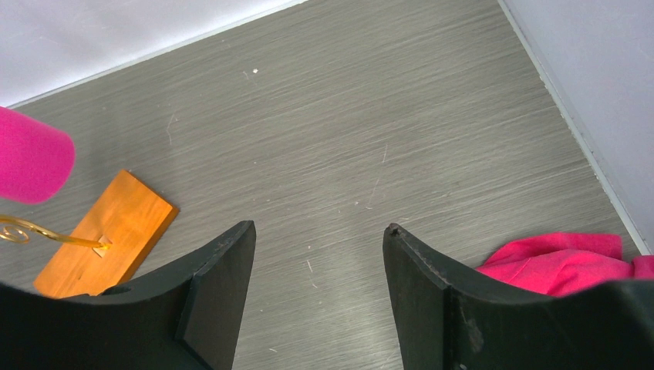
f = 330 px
Give the horizontal offset in the image from the fingertips to the red cloth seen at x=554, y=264. A rough figure will do.
Answer:
23 cm right.
How far should the end effector advance along its axis to be level with the red cloth? A rough figure will do.
Answer:
7 cm.
